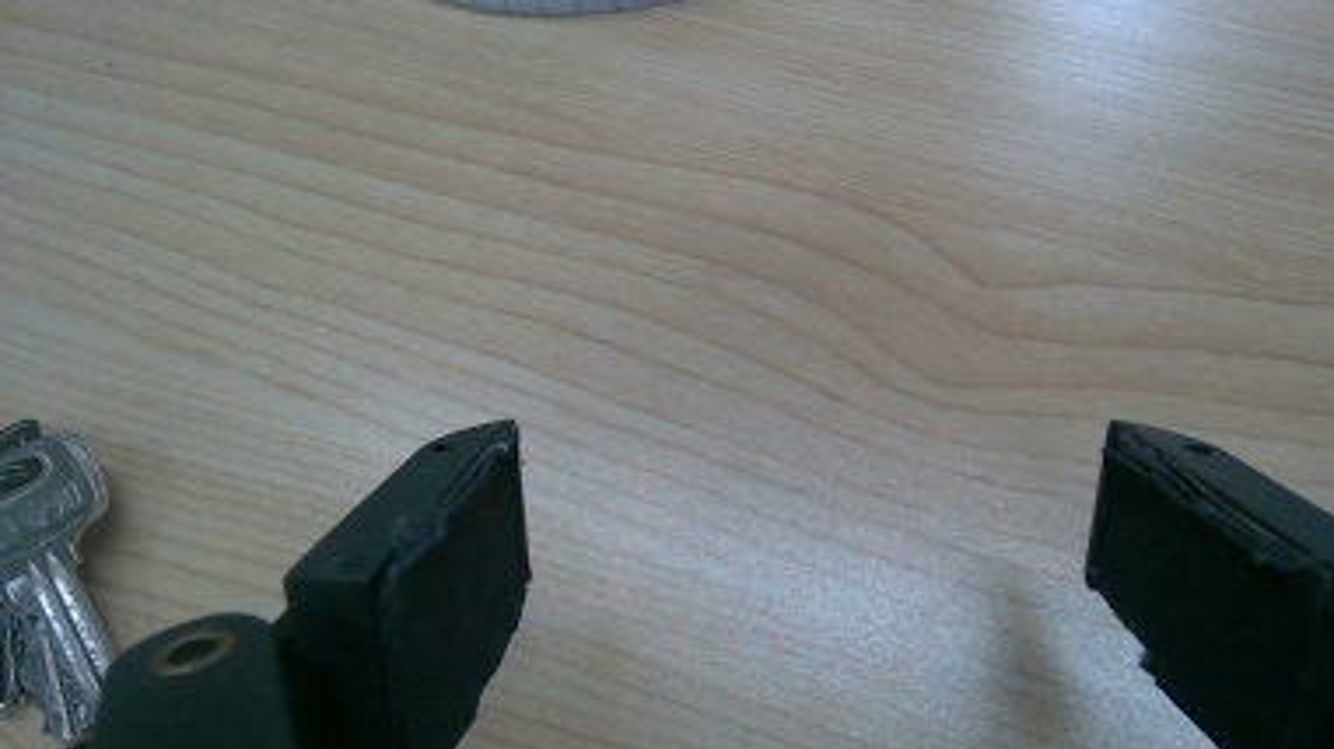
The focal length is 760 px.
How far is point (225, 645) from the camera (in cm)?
6.3
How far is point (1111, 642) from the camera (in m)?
0.12
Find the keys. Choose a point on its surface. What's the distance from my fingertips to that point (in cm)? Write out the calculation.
Where the fingertips would meet: pixel (800, 478), depth ≈ 11.2 cm
Keys: pixel (40, 568), depth ≈ 12.2 cm
Forward = object depth − fingertip depth = 12.2 − 11.2 = 1.0 cm
Right of the fingertips ≈ -12.2 cm
Down from the fingertips ≈ 1.5 cm
Distance = √(forward² + right² + down²) = √(1.0² + (-12.2)² + 1.5²) = 12.3 cm
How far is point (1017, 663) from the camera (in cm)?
11.4
